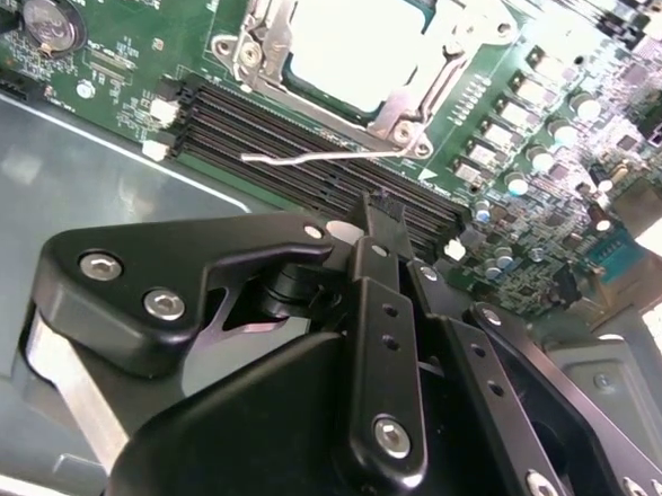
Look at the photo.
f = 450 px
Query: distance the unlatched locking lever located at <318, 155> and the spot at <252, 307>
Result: 10.9 centimeters
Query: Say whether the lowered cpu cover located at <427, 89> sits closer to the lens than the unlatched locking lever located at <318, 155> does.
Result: yes
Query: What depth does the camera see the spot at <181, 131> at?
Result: 19.4 centimeters
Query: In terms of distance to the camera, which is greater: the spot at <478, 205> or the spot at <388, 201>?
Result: the spot at <478, 205>
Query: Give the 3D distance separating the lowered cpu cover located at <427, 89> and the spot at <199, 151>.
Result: 10.7 centimeters
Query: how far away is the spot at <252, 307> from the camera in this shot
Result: 11.3 centimeters
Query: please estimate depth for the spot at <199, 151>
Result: 21.0 centimeters
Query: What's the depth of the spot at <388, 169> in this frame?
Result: 20.6 centimeters
